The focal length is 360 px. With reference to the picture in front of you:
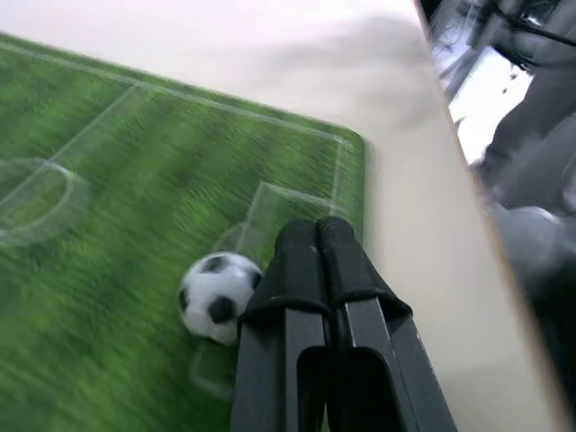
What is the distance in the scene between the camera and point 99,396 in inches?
3.77

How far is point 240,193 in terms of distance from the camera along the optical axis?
0.451ft

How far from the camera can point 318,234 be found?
3.59 inches

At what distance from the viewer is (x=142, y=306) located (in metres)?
0.11

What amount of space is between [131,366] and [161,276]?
27 mm

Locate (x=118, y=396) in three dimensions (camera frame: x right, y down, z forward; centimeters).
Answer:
(-4.6, 4.9, 9.6)

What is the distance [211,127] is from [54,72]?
8.9cm

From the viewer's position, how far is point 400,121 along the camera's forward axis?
19.7cm

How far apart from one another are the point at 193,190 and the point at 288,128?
0.201ft

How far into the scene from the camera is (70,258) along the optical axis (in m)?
0.11

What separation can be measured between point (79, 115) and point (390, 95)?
170mm

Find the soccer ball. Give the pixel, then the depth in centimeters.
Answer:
(217, 295), 9.2 centimeters

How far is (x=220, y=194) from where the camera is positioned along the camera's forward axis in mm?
135

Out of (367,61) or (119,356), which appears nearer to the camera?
(119,356)

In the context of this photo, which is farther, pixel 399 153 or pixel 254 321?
pixel 399 153

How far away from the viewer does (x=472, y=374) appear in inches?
4.06

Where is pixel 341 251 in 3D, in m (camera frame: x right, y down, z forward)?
(0.012, 0.008, 0.078)

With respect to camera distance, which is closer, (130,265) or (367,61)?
(130,265)
